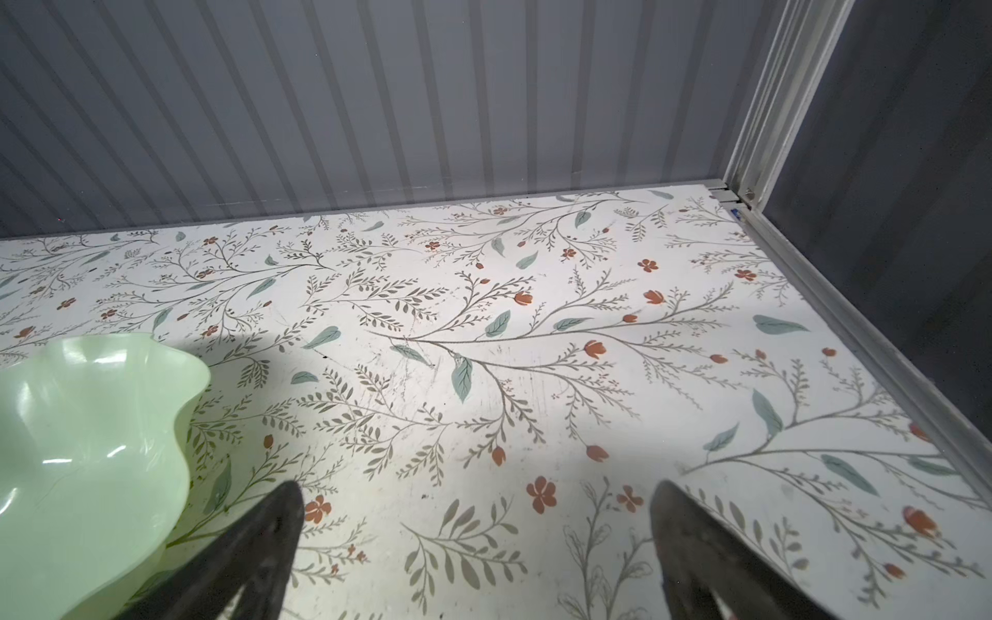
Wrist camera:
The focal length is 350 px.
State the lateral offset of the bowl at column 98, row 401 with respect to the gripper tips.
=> left by 24.9 cm
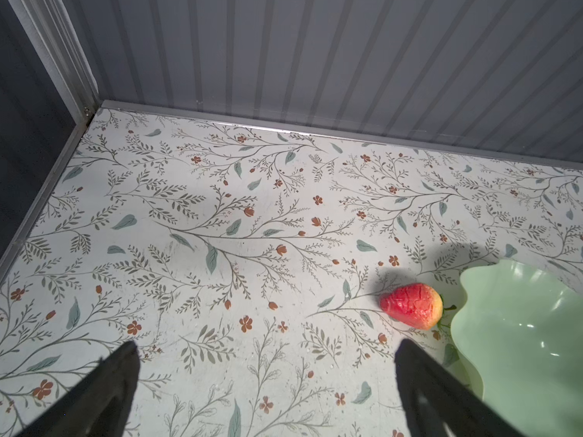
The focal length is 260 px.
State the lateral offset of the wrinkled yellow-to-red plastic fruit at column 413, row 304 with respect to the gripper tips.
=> right by 17.8 cm
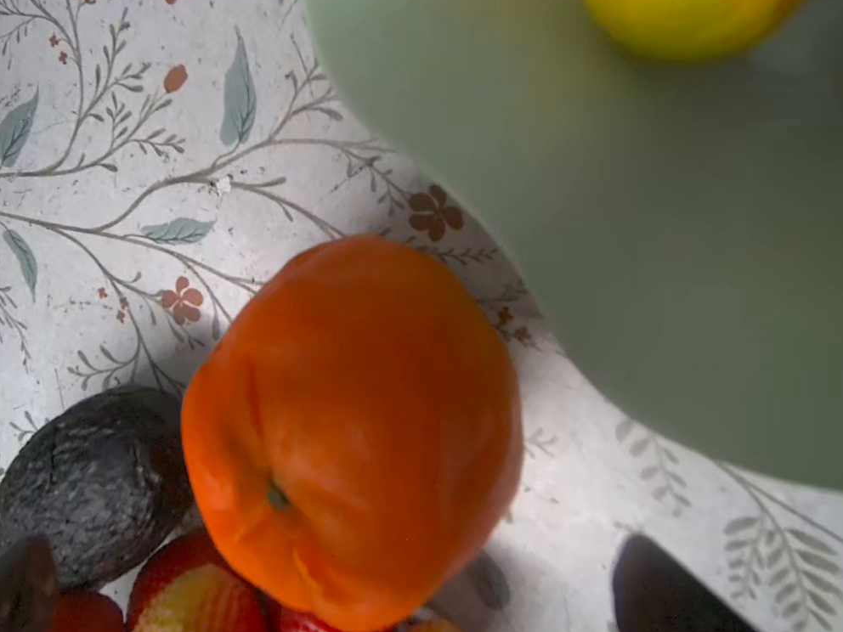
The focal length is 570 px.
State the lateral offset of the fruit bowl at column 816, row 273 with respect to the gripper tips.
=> right by 8.5 cm
